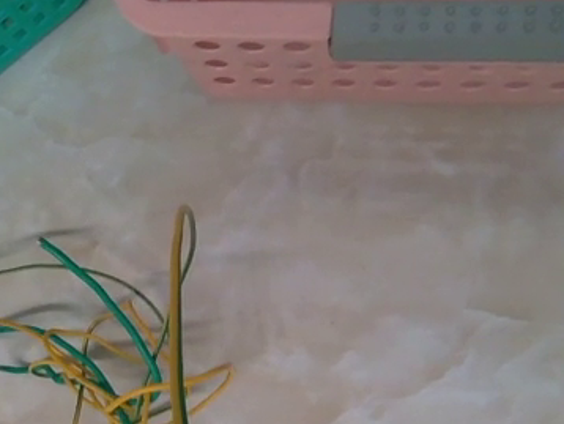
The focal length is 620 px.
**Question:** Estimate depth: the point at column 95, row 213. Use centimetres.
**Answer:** 25.7

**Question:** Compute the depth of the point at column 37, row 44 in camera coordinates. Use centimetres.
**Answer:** 27.8

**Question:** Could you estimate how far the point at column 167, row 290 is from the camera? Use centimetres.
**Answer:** 24.6

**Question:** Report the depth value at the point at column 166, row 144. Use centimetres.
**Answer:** 26.1

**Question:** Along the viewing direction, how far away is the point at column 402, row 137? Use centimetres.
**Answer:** 25.3

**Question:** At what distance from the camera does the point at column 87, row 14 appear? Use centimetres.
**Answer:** 27.8

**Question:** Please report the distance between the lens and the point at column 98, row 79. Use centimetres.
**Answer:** 27.1

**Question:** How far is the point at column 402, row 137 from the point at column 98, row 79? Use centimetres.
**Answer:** 13.1

